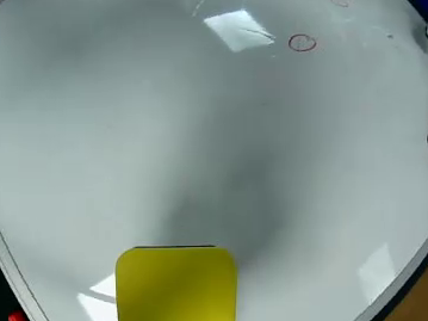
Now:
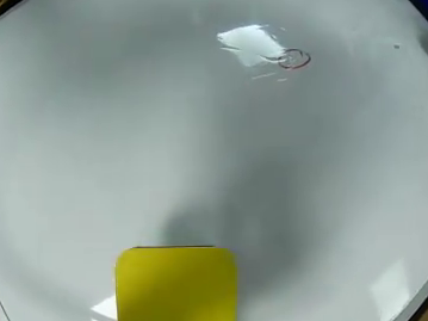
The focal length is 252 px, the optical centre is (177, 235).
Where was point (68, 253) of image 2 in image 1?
[96, 220]
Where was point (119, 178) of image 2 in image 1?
[146, 150]
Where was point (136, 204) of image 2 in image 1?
[162, 174]
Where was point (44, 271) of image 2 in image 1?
[71, 239]
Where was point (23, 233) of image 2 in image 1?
[48, 204]
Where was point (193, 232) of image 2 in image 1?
[214, 198]
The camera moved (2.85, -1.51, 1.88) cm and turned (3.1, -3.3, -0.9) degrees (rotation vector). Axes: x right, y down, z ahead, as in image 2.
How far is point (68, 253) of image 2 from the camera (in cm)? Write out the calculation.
In image 1: (96, 220)
Lens distortion: too large to triangulate
Depth by eye ≈ 17.3 cm
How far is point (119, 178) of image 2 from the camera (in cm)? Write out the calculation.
In image 1: (146, 150)
Lens distortion: small
Corrected for the turn = (146, 150) rotated by (-3.1, 3.3, 0.9) degrees = (162, 165)
Shift in x = 162 − 119 = 43 px
Pixels from centre = 162 − 177 = -15 px
Depth = (focal length × move right − pixels from centre × move ahead) ÷ shift = (252 × 2.85 − (-15) × 1.88) ÷ 43 = (718.2 − (-28.2)) ÷ 43 = 746.4 ÷ 43 = 17.4 cm
